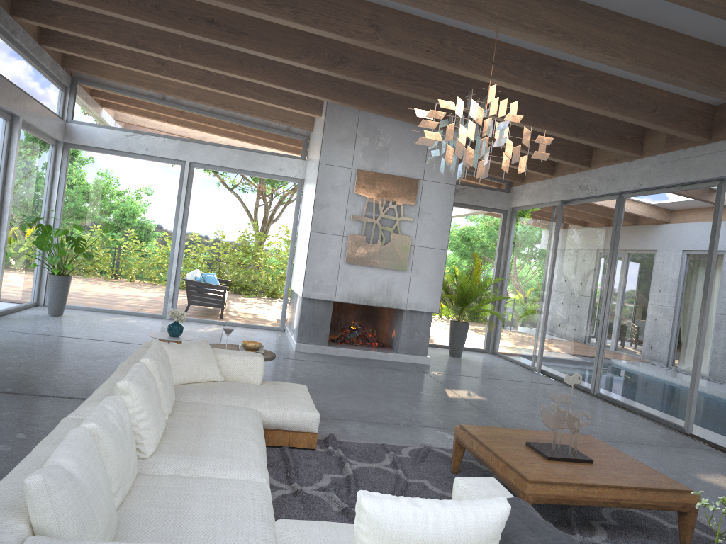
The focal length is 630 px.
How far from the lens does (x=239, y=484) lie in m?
2.80

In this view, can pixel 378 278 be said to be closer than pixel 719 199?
No

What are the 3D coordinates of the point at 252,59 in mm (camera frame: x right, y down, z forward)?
(-1419, -2725, 8042)

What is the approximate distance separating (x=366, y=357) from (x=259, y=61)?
4.31m

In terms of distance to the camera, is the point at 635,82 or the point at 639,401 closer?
the point at 635,82

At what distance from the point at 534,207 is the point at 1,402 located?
8.54m

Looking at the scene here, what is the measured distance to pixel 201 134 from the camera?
10.6 metres

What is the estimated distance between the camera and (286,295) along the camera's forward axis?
11.0m

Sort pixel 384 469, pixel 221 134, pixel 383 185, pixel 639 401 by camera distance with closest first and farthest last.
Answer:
pixel 384 469
pixel 639 401
pixel 383 185
pixel 221 134

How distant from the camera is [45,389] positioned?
5.15 m

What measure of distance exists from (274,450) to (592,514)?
2082 mm

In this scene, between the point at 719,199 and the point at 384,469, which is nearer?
the point at 384,469

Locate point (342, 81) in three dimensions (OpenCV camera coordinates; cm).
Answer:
(-28, -250, 827)

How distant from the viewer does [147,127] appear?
10.5m

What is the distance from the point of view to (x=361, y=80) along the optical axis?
7.15 m

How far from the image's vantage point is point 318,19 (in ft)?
19.2

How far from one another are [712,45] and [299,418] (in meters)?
4.60

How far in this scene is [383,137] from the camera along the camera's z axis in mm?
9024

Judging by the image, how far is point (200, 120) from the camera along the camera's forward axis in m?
10.6

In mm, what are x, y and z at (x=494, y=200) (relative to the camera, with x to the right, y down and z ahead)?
(2424, -1314, 11591)

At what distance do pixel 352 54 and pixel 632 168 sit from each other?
151 inches

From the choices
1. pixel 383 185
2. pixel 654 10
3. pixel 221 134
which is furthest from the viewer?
pixel 221 134

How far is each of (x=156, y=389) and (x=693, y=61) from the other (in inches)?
195
